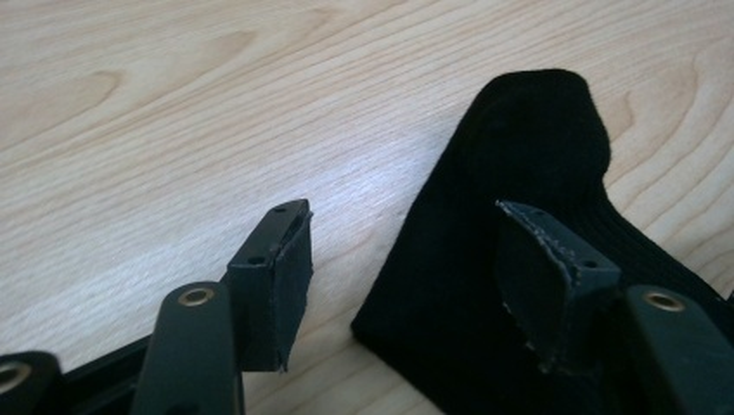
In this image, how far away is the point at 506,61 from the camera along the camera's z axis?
16.4 cm

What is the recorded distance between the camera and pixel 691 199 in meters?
0.147

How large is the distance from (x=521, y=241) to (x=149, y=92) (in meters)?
0.129

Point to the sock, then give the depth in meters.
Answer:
[509, 147], 0.106 meters

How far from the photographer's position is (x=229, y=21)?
14.9cm

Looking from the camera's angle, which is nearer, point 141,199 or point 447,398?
point 447,398

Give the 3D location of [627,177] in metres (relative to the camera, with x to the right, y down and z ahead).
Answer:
(0.102, -0.012, 0.147)

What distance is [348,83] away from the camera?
5.72 inches

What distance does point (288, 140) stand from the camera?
0.429 feet

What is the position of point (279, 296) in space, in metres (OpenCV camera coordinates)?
(-0.017, 0.017, 0.073)

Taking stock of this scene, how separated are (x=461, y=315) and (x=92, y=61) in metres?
0.150

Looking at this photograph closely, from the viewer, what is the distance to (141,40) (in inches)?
5.48

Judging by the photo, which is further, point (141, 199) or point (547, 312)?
point (141, 199)

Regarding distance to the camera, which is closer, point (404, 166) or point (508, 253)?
point (508, 253)

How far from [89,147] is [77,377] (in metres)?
0.088

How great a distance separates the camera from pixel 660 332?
55 mm

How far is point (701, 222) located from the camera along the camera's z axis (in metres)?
0.143

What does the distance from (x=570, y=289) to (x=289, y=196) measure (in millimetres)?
85
